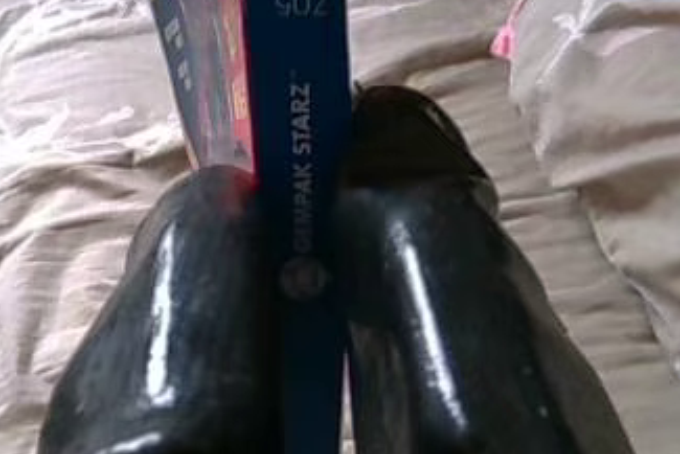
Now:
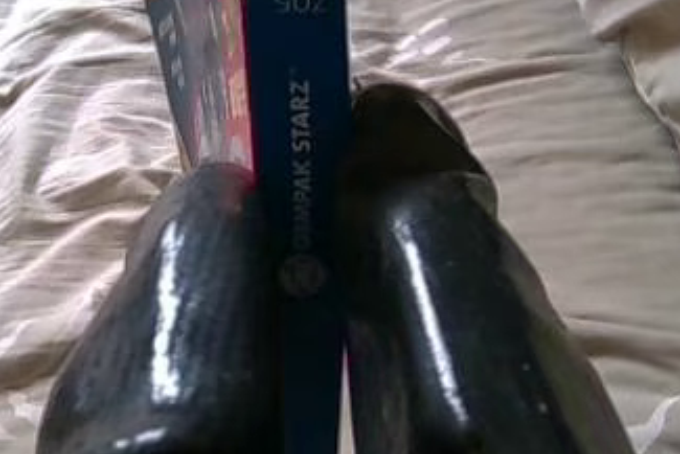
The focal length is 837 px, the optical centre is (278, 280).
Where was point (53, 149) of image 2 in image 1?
[42, 322]
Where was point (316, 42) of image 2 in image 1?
on the gripper
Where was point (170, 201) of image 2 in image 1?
on the gripper
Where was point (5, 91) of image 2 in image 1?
out of view
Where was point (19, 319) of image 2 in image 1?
out of view
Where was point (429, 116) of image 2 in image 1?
on the gripper
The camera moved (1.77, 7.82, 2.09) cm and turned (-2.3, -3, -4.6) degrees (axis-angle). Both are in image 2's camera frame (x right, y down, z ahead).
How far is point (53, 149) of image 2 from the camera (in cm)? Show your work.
Same point in image 1: (42, 322)
Lens distortion: small
Corrected for the turn = (42, 322) rotated by (2.3, 3, 4.6) degrees = (88, 271)
Disparity in y = 271 - 149 = 122 px
Pixels from centre = 271 - 280 = -9 px
Depth = (focal length · move down - pixels from centre · move ahead) / disparity = (837 · 7.82 - (-9) · 2.09) / 122 = (6545.34 - (-18.81)) / 122 = 6564.15 / 122 = 53.8 cm
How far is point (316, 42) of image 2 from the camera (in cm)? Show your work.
Same point in image 1: it moves with the camera, so can't triangulate
Estimated depth ≈ 7.5 cm
